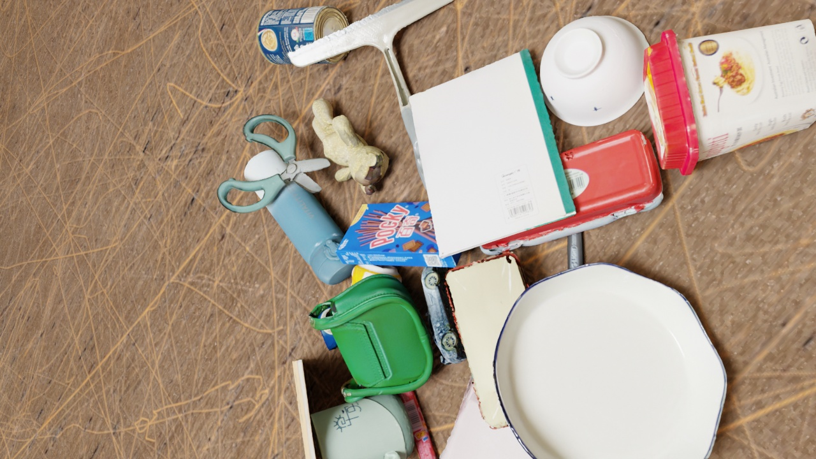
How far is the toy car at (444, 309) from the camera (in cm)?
67.4
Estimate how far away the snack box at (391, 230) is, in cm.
69.8
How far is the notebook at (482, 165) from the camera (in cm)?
63.7
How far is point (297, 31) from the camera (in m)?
0.771
